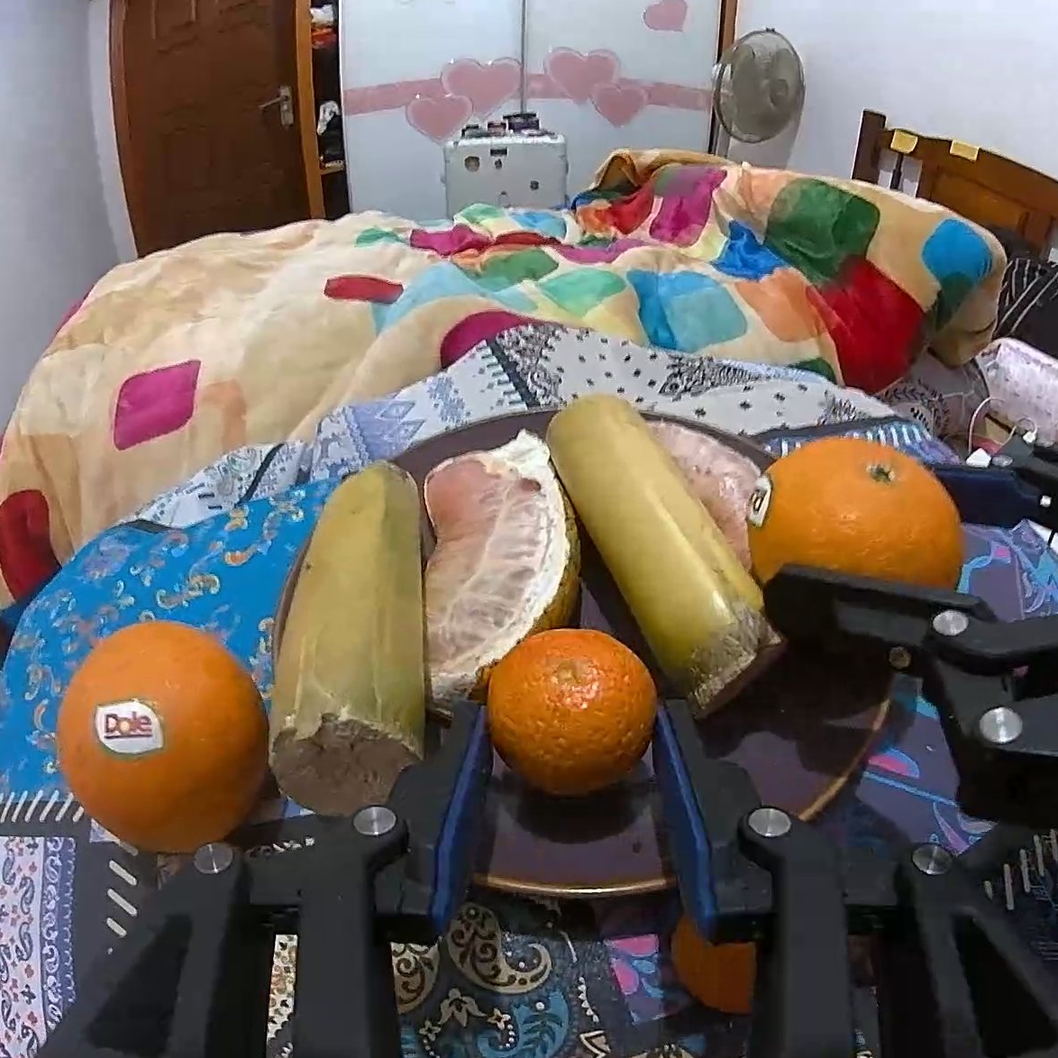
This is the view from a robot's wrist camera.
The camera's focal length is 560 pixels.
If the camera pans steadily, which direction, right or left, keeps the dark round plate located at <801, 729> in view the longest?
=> right
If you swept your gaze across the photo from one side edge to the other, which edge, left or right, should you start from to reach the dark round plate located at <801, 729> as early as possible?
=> right
